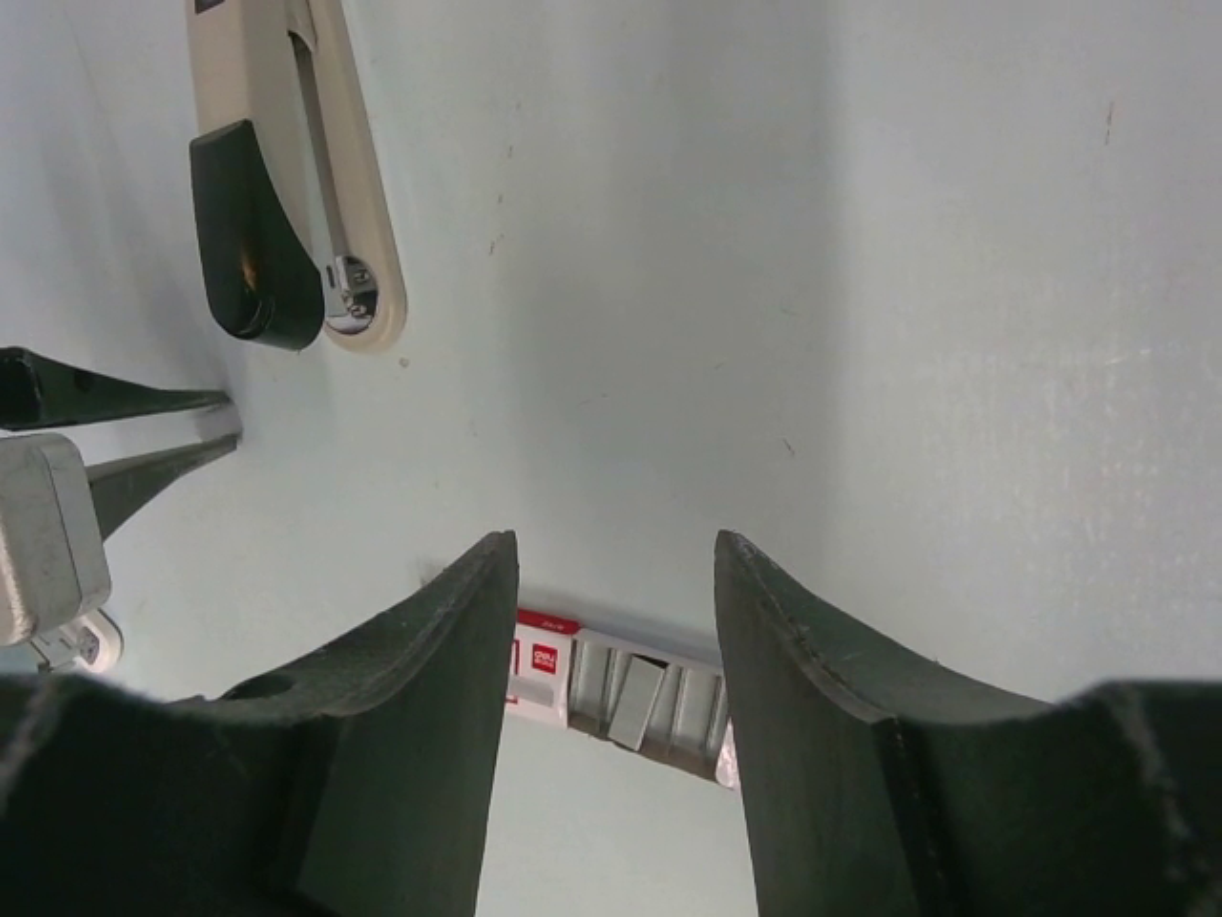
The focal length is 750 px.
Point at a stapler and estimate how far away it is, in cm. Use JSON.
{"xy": [273, 67], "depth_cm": 23.1}
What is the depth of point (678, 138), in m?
0.23
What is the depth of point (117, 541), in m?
0.37
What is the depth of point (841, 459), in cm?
22.8
